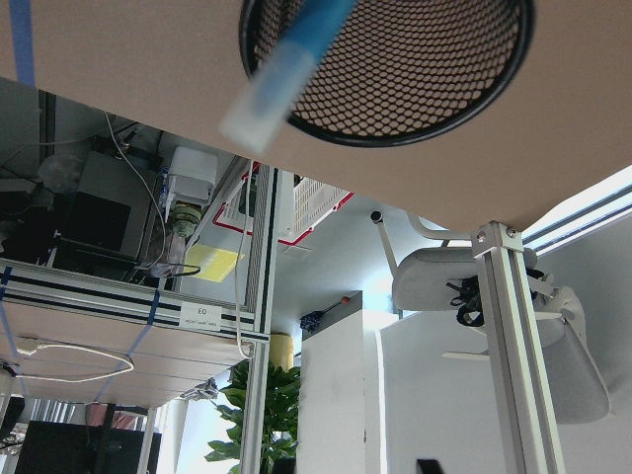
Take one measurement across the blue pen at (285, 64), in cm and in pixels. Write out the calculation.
Actual size ≈ 1.9 cm
Edge pixels: (269, 54), (308, 80)
Size in pixels = √((308 - 269)² + (80 - 54)²) = 47 px
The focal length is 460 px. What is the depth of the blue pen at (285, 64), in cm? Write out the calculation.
Depth = focal length × actual size / size in pixels = 460 × 1.9 / 47 = 18.6 cm
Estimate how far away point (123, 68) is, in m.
0.284
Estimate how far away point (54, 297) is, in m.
0.803
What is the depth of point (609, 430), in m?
1.530
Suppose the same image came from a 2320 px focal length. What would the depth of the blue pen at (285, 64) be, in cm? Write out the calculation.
Depth = focal length × actual size / size in pixels = 2320 × 1.9 / 47 = 93.8 cm
